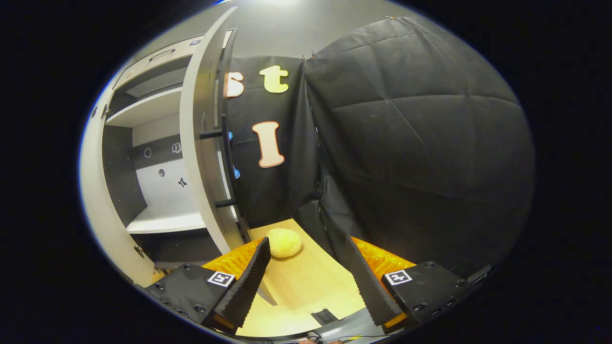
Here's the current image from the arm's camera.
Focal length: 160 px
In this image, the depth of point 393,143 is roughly 0.50 m.
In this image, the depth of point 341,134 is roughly 0.75 m.
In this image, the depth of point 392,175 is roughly 0.54 m.
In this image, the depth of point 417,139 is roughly 0.41 m.
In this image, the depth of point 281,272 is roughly 0.53 m.
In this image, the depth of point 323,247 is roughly 1.04 m.
